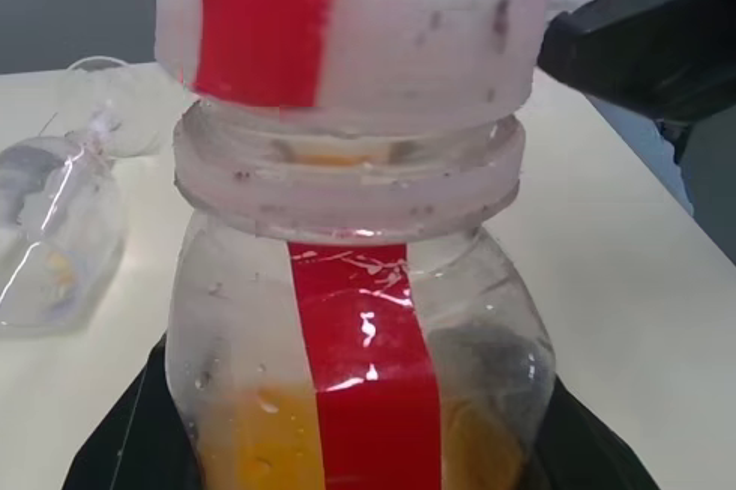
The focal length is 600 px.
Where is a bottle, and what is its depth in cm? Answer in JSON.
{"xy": [361, 353], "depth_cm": 5.7}
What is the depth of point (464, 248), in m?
0.07
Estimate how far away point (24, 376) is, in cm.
25.3
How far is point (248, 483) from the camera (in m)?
0.06
